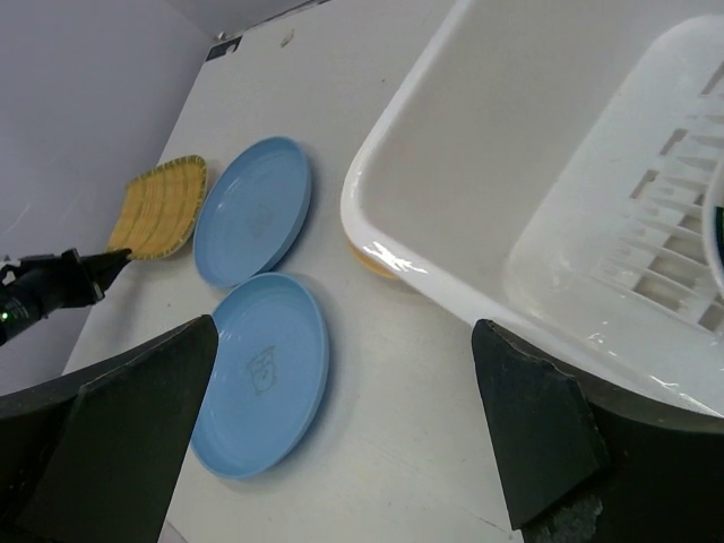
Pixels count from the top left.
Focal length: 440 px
Horizontal alignment with the plastic bin near (509, 136) requires moving which way, left or right? right
How far forward of the tool tip is the plastic bin near (509, 136), along the tool axis? 15.2cm
